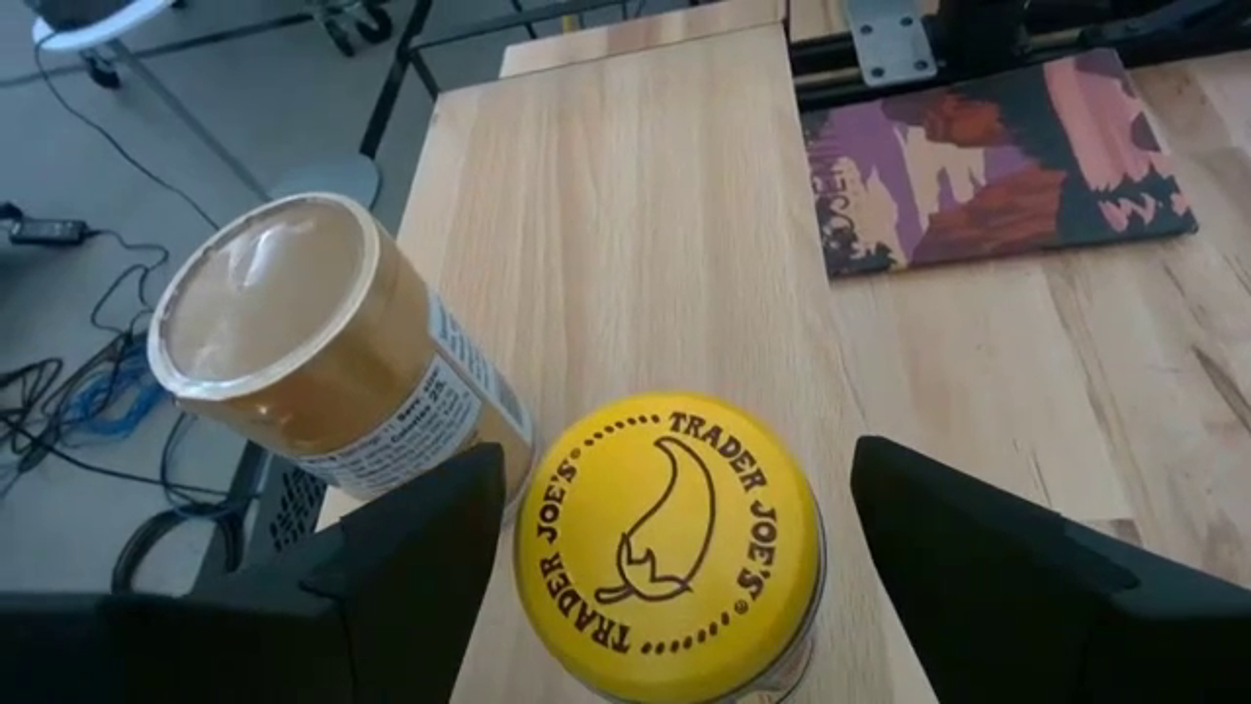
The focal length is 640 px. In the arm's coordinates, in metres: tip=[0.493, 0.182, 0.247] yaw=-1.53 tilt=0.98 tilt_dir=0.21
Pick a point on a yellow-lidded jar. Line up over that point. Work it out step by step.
Yellow-lidded jar: pixel (671, 540)
Where the gripper would land: (689, 469)
Offset right in the image ≈ -0.002 m
Offset up in the image ≈ -0.016 m
Image right, in the arm's axes = (cos(yaw), sin(yaw)) = (cos(-1.53), sin(-1.53)) = (0.041, -0.999)
Image up, in the arm's axes = (-sin(yaw), cos(yaw)) = (0.999, 0.041)
Move = offset right × image right + offset up × image up = -0.002 × (0.041, -0.999) + (-0.016) × (0.999, 0.041) = (-0.016, 0.001) m
Goal = tip + move = (0.493, 0.182) + (-0.016, 0.001) = (0.477, 0.183) m
Distance to move = √((-0.016)² + 0.001²) = 0.016 m
Lined up already (within 0.02 m)? 0.016 < 0.02, so yes
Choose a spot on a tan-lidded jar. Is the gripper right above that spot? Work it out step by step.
Tan-lidded jar: pixel (309, 349)
Where the gripper would land: (689, 469)
Offset right in the image ≈ -0.073 m
Offset up in the image ≈ 0.028 m
Image right, in the arm's axes = (cos(yaw), sin(yaw)) = (cos(-1.53), sin(-1.53)) = (0.041, -0.999)
Image up, in the arm's axes = (-sin(yaw), cos(yaw)) = (0.999, 0.041)
Move = offset right × image right + offset up × image up = -0.073 × (0.041, -0.999) + 0.028 × (0.999, 0.041) = (0.025, 0.074) m
Goal = tip + move = (0.493, 0.182) + (0.025, 0.074) = (0.518, 0.256) m
Distance to move = √(0.025² + 0.074²) = 0.078 m
Lined up (within 0.02 m)? 0.078 ≥ 0.02, so no
